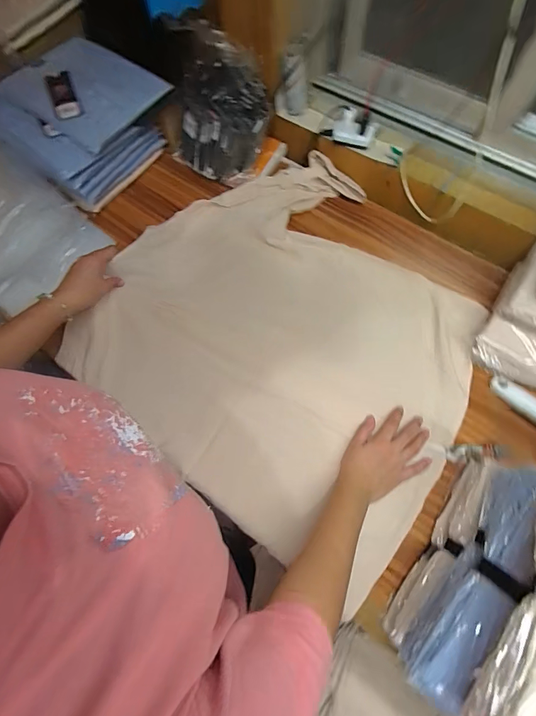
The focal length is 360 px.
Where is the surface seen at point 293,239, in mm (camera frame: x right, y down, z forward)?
(49, -226, 668)

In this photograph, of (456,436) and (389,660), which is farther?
(389,660)

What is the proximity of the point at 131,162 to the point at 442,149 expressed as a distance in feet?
1.948

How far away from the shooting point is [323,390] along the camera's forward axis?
0.597 m

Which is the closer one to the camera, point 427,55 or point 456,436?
point 456,436

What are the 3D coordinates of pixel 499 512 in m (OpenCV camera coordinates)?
(0.265, 0.176, 0.417)

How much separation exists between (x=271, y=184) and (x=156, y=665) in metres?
0.729

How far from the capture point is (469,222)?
0.614m

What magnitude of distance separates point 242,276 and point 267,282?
0.051 m

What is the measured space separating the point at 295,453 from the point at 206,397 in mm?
172

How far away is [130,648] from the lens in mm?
181

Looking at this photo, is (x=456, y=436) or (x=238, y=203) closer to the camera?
(x=456, y=436)

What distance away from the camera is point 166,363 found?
0.619m

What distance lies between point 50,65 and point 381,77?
0.631 metres

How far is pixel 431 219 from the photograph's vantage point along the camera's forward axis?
0.641 metres

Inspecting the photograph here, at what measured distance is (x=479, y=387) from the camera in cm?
58.5

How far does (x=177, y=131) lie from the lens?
714 mm

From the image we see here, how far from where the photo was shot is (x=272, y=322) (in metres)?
0.624

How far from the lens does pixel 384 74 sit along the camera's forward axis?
60.2 centimetres

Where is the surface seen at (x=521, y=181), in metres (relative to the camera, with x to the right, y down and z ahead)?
(0.414, -0.289, 0.570)

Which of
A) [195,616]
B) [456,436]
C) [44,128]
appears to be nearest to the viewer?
[195,616]

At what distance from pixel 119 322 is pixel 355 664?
722 millimetres

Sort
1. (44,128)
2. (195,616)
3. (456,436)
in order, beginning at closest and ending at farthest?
(195,616)
(456,436)
(44,128)
